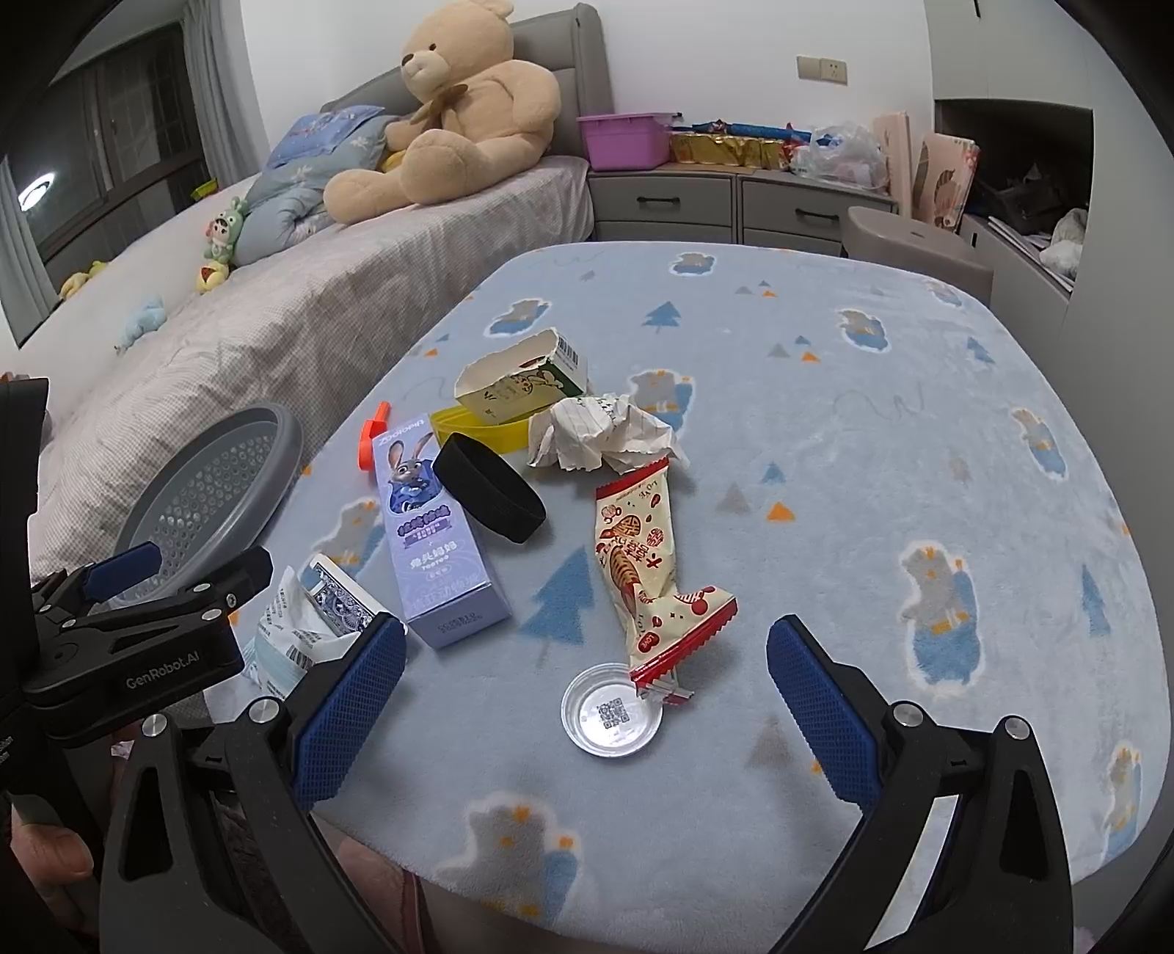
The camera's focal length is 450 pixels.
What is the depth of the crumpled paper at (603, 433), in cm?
25.3
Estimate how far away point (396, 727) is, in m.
0.17
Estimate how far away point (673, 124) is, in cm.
114.4
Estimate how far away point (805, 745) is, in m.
0.15
